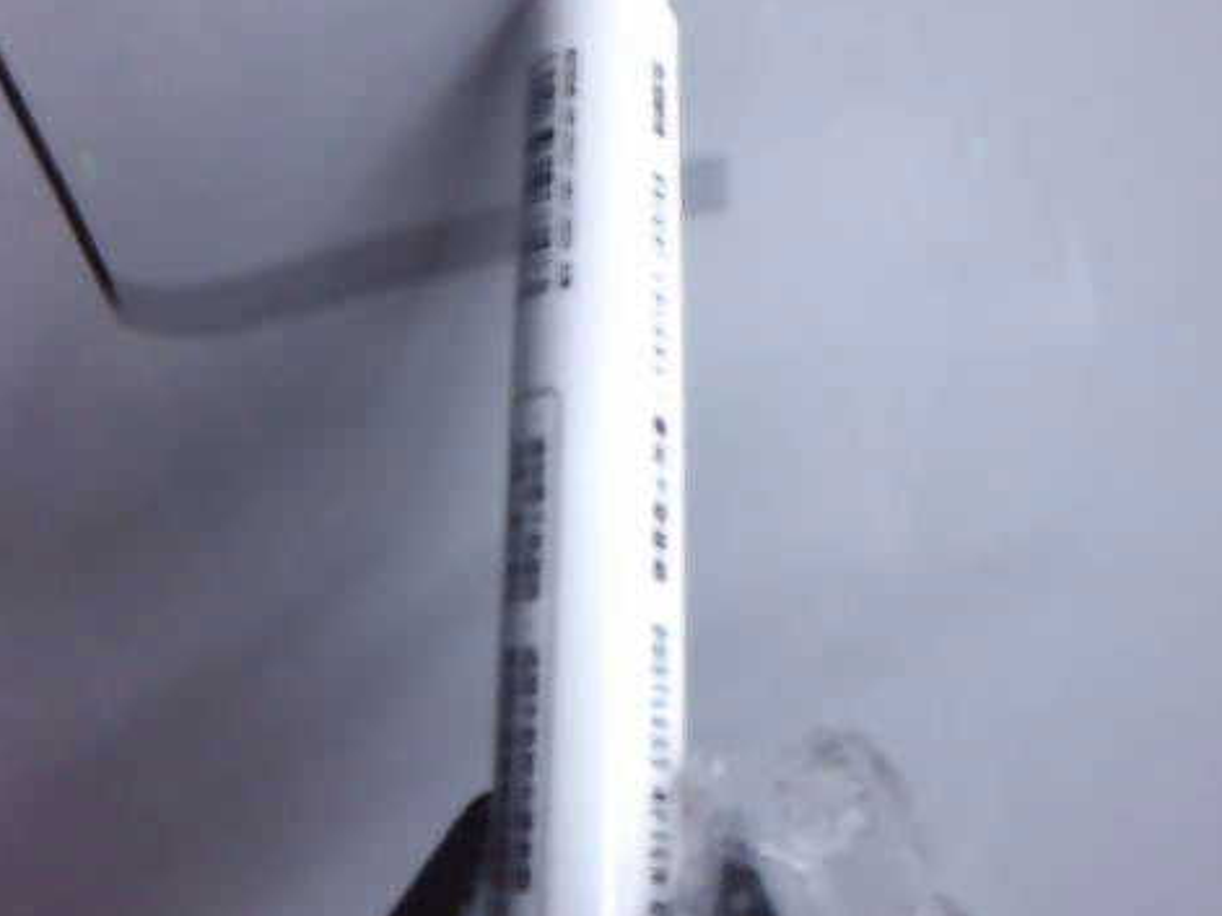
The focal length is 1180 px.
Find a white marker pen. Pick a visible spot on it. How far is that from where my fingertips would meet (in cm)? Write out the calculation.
Where the fingertips would meet: pixel (602, 821), depth ≈ 9.6 cm
White marker pen: pixel (592, 395), depth ≈ 9.8 cm
Forward = object depth − fingertip depth = 9.8 − 9.6 = 0.2 cm
Right of the fingertips ≈ -0.1 cm
Down from the fingertips ≈ -3.4 cm
Distance = √(forward² + right² + down²) = √(0.2² + (-0.1)² + (-3.4)²) = 3.4 cm
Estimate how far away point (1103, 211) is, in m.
0.16
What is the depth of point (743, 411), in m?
0.17
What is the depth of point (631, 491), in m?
0.10
